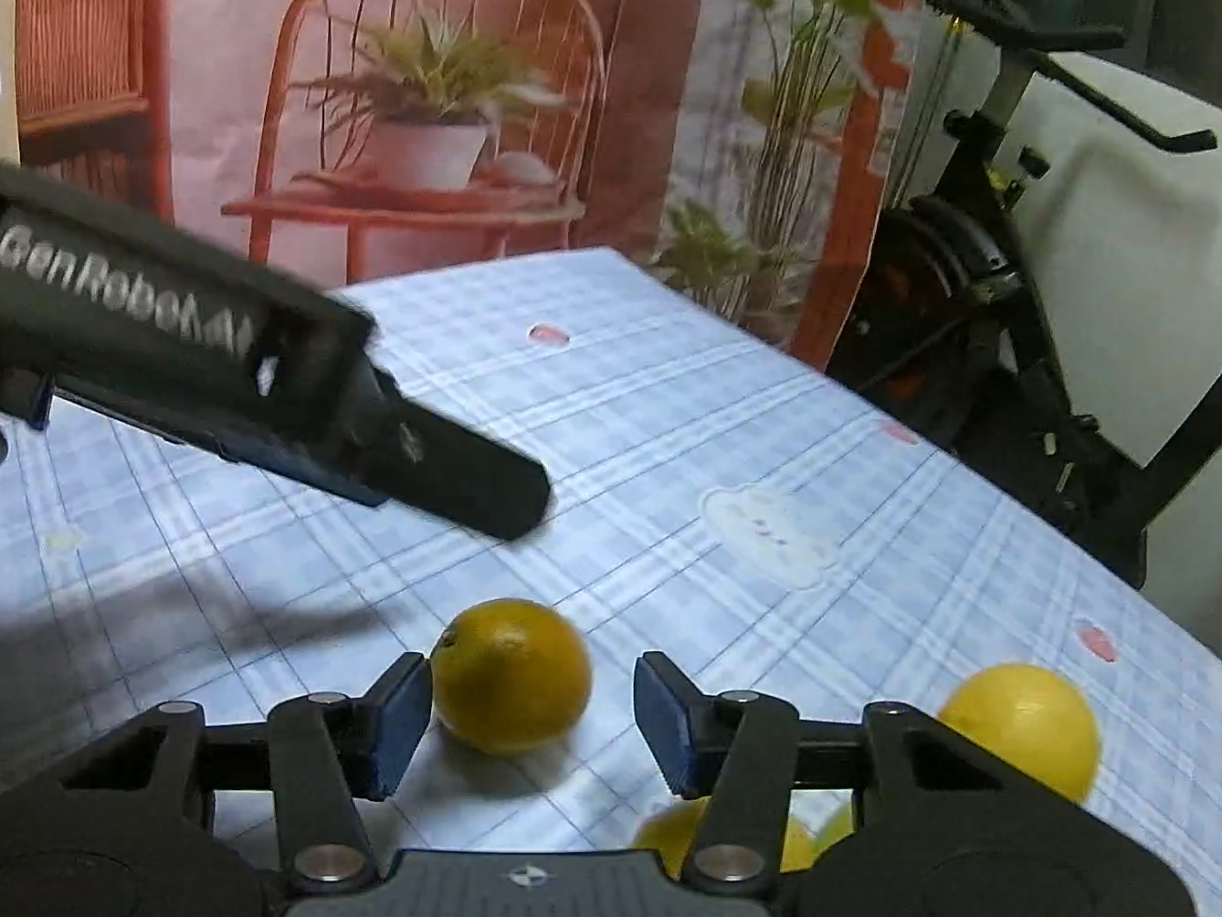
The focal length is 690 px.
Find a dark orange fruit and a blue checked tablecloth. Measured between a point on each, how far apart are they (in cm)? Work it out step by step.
Dark orange fruit: at (511, 673), depth ≈ 16.0 cm
Blue checked tablecloth: at (717, 408), depth ≈ 35.1 cm
Offset across the image ≈ 13.7 cm
Depth offset = 35.1 − 16.0 = 19.1 cm
Straight-line distance = √(offset across the image² + depth offset²) = √(13.7² + 19.1²) = 23.5 cm
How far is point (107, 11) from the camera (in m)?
0.504
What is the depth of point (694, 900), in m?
0.053
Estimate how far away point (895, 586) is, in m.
0.254
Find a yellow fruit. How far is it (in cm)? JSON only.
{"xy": [1023, 732], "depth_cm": 14.0}
